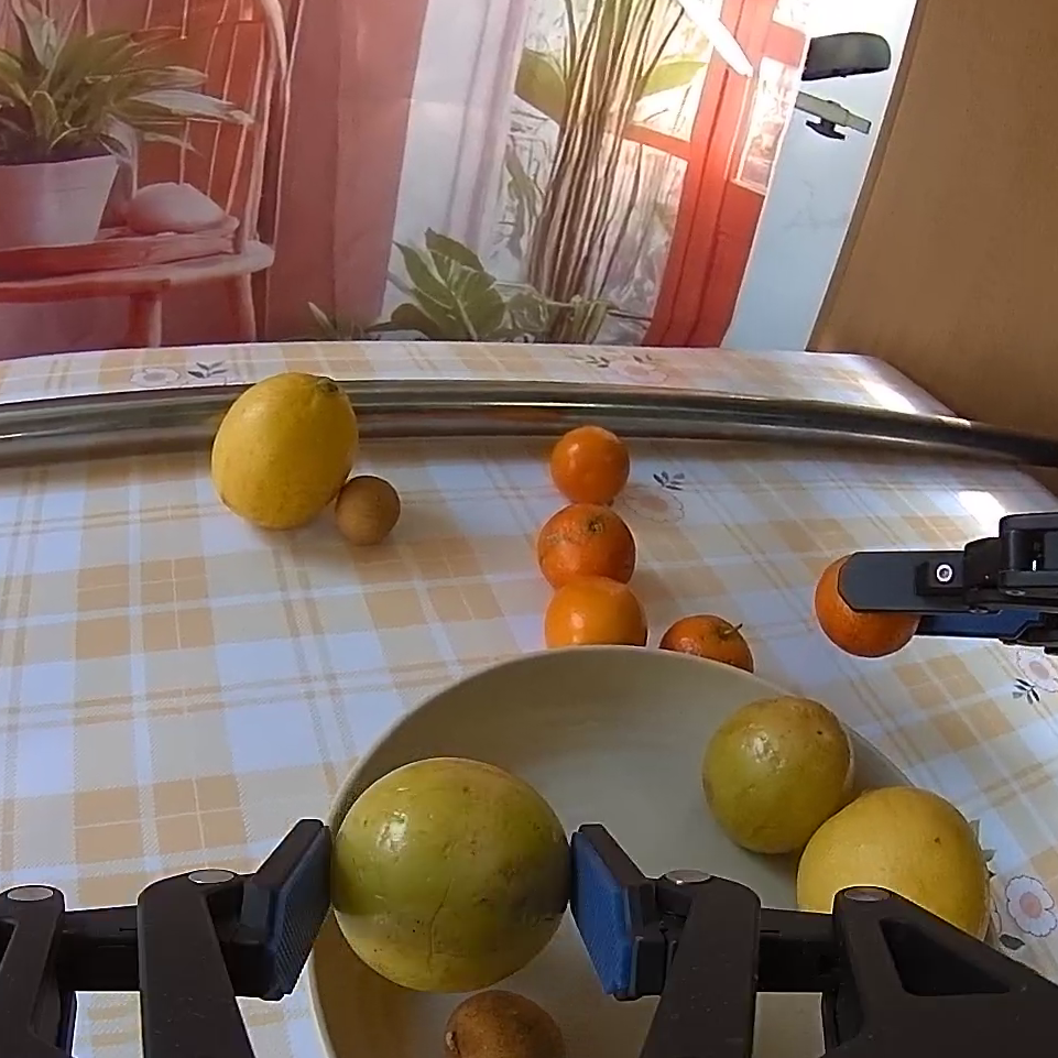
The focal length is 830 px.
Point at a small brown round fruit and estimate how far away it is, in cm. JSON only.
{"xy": [494, 1029], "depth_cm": 15.8}
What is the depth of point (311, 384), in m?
0.293
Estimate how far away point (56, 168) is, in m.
0.579
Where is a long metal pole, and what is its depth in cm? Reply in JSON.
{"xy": [109, 424], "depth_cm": 33.4}
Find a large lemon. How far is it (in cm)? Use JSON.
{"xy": [286, 438], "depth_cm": 28.7}
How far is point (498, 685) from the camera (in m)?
0.243
